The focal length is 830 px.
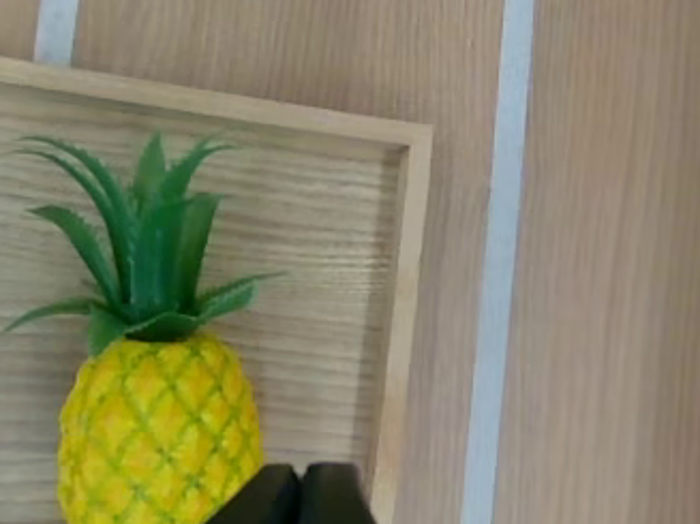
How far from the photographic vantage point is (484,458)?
0.30 m

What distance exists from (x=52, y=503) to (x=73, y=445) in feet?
0.19

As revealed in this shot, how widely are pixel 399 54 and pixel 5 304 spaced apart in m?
0.16

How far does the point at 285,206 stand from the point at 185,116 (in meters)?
0.04

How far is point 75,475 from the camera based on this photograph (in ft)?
0.75

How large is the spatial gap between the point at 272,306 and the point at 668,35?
189 millimetres

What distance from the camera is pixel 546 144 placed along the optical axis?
0.31 metres

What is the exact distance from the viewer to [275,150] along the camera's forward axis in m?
0.29

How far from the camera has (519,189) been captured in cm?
31.0

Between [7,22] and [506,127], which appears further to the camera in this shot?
[506,127]

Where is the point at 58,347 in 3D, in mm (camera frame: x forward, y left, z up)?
(276, 94, -28)

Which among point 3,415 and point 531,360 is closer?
point 3,415

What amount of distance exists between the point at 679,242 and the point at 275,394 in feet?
0.55

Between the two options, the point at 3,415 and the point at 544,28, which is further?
the point at 544,28

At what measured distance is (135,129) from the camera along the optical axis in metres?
0.28

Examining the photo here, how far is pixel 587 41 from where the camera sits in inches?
12.47

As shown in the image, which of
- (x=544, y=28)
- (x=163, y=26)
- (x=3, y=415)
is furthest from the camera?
(x=544, y=28)

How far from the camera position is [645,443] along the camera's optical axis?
0.31m

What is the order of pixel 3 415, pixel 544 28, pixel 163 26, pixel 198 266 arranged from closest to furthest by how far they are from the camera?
1. pixel 198 266
2. pixel 3 415
3. pixel 163 26
4. pixel 544 28

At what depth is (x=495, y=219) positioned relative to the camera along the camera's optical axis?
1.012 ft

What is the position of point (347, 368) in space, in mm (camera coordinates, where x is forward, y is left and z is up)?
(289, 0, -37)

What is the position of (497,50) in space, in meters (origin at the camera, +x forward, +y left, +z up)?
(0.311, -0.056, 0.080)

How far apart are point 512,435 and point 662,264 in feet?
0.29
